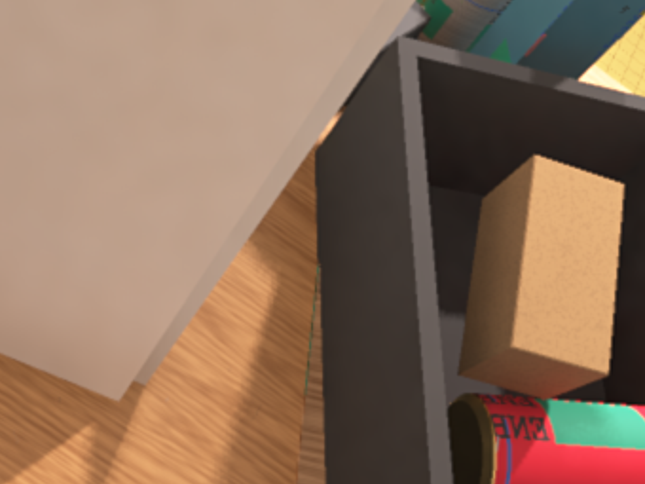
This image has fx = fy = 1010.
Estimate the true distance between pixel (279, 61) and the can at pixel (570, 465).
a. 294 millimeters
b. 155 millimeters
a
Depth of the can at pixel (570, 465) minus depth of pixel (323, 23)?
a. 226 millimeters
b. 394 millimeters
a
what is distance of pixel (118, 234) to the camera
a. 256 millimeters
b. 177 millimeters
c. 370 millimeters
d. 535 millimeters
c
